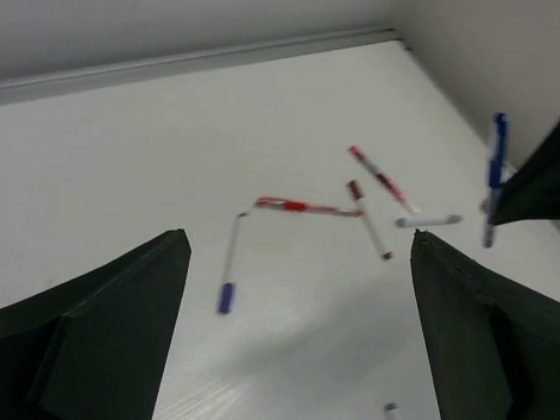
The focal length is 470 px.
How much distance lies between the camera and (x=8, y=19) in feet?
1.716

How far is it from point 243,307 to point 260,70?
0.382m

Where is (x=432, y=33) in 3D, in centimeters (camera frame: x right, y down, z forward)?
(32.6, -37.7, 95.6)

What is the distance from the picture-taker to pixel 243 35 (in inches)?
29.94

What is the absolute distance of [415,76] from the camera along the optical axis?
882 millimetres

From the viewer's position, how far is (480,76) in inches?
35.78

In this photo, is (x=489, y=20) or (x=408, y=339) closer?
(x=408, y=339)

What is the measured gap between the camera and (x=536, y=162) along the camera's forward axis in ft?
1.114

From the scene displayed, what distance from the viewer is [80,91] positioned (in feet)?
1.897

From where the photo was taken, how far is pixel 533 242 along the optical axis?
75.4 centimetres

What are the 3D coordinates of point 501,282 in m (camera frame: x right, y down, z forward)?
(0.047, 0.015, 0.096)

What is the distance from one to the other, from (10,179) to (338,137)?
16.90 inches

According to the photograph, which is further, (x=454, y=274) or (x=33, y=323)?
(x=454, y=274)

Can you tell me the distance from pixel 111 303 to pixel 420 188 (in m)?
0.668

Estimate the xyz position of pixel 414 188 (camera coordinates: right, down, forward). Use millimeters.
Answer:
(209, -33, 710)

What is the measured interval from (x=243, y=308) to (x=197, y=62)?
0.387 m

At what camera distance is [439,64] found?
0.971m

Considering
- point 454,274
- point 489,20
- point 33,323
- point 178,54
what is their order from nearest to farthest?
1. point 33,323
2. point 454,274
3. point 178,54
4. point 489,20

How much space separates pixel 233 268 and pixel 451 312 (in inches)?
17.07

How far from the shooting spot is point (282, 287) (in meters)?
0.538

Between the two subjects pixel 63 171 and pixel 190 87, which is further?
pixel 190 87

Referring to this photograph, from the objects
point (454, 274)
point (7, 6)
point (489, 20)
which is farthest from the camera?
point (489, 20)

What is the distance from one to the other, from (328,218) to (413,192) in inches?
6.66
